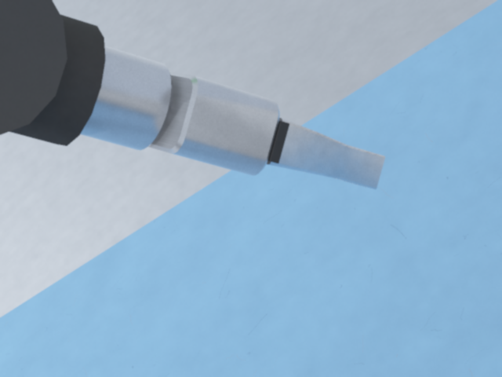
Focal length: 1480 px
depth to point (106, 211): 320 cm
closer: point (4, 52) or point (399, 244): Point (4, 52)
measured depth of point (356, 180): 85 cm
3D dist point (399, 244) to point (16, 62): 36 cm
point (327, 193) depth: 111 cm
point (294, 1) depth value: 341 cm
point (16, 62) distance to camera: 71 cm
